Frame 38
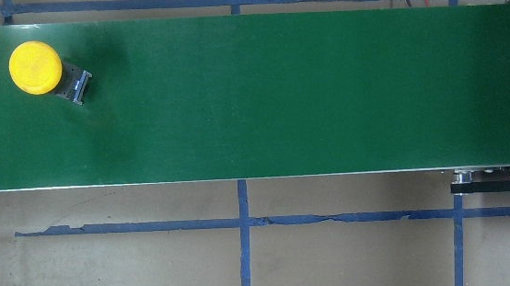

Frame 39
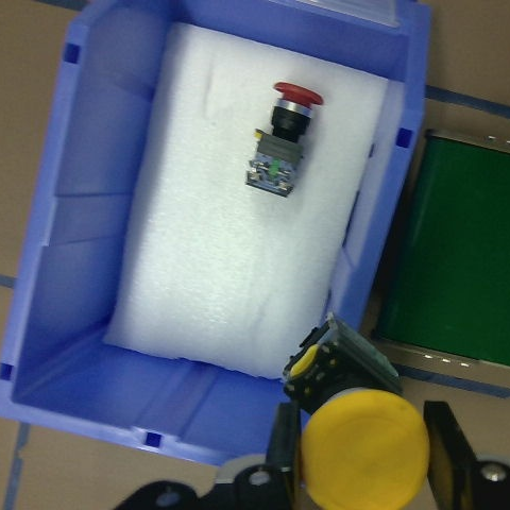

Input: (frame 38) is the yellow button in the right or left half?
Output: left
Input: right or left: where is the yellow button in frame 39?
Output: right
